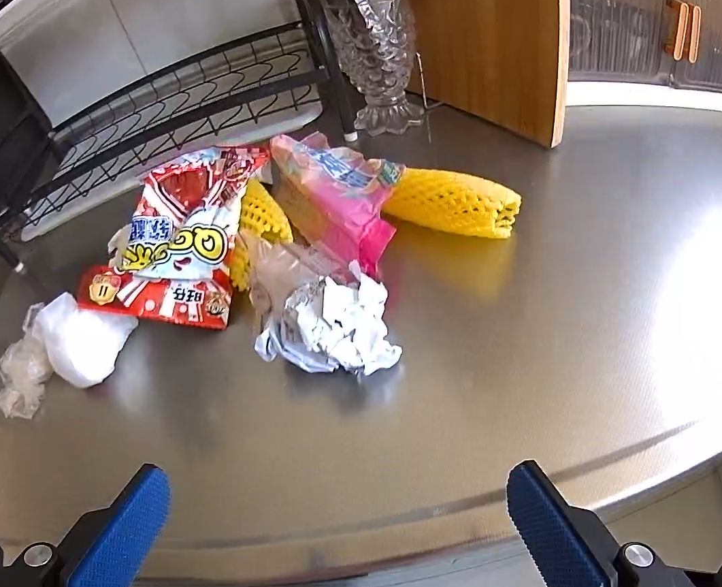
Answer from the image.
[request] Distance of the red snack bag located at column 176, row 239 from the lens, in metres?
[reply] Roughly 0.238 metres.
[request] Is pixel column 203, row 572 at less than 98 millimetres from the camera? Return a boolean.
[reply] False
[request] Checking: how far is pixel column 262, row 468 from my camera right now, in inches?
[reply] Roughly 7.3 inches.
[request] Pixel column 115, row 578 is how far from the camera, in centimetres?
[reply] Roughly 6.1 centimetres.
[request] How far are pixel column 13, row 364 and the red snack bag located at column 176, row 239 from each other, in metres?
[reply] Roughly 0.162 metres.
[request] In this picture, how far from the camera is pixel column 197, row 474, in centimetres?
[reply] Roughly 18.8 centimetres.
